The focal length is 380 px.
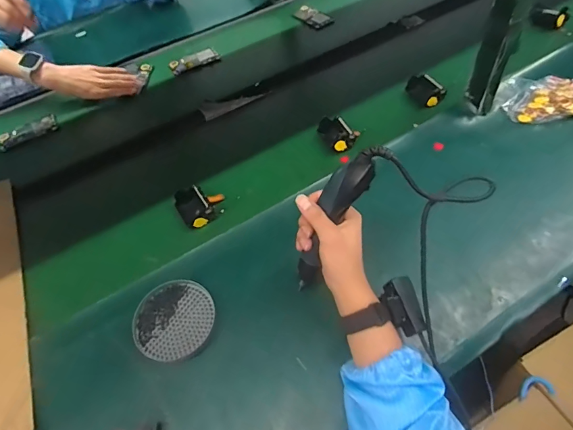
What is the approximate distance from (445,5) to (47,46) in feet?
3.789

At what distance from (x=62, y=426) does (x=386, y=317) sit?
1.405ft

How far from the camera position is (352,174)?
42.9 cm

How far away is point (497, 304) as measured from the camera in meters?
0.528

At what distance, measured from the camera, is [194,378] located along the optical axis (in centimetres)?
52.7

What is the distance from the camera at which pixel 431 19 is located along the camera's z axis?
1.016 meters

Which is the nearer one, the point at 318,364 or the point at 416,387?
the point at 416,387

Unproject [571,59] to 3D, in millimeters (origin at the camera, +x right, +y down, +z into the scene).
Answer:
(622, -338, 833)

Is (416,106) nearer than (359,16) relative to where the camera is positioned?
Yes

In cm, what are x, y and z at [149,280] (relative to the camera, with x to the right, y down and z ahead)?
(-20.9, 10.0, 58.3)

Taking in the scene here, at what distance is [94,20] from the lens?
3.906 ft

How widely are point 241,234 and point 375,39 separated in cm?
66.4

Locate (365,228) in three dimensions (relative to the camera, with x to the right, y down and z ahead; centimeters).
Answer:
(12.3, 2.1, 59.3)

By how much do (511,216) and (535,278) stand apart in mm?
113

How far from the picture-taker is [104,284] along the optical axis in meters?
0.598

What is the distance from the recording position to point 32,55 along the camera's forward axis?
841 millimetres

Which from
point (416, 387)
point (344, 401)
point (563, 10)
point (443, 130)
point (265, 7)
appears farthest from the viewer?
point (265, 7)

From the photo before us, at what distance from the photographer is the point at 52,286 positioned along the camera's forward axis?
608 millimetres

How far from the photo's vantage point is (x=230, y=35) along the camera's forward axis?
3.641 feet

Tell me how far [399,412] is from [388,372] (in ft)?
0.128

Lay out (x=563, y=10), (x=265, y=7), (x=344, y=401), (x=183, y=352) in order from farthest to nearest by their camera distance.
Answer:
(x=265, y=7) > (x=563, y=10) > (x=183, y=352) > (x=344, y=401)

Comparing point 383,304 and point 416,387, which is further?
point 383,304

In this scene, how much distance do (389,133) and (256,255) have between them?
37.4cm
